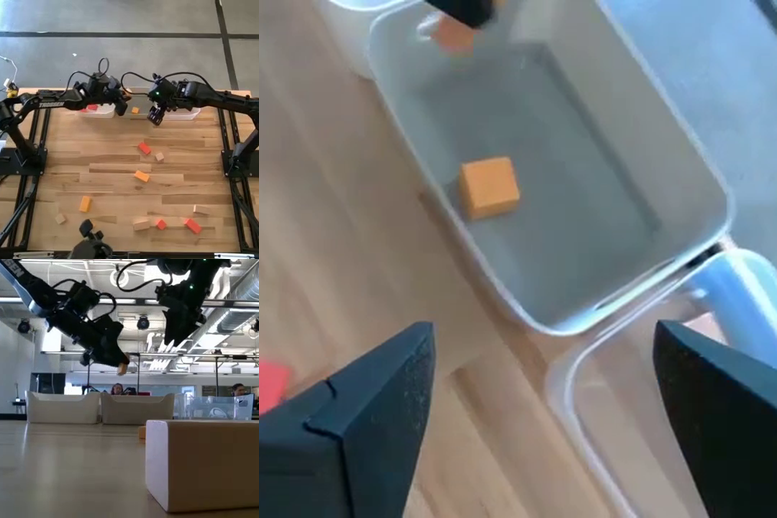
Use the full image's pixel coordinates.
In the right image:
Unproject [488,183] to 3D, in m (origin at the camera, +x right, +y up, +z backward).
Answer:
(-0.019, 0.047, -0.292)

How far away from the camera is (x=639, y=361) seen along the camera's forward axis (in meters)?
0.32

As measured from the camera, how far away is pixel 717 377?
0.264 feet

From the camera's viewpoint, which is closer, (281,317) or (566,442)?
(281,317)

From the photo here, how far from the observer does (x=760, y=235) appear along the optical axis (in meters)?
1.37

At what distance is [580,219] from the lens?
33.0cm

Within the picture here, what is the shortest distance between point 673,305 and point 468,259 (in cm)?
14.8

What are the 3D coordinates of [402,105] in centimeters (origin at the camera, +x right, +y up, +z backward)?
(-8.0, 10.5, -31.9)

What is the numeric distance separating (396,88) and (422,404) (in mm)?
256

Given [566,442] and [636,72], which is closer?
[636,72]

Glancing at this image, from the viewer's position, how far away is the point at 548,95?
341 mm

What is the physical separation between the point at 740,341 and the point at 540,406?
0.481ft

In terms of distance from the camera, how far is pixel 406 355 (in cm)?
8.4

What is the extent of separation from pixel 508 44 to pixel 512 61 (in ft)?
0.04

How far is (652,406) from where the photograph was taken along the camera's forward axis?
31.9 cm

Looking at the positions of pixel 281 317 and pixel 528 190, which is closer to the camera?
pixel 281 317

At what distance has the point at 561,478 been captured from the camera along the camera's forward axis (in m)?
0.30
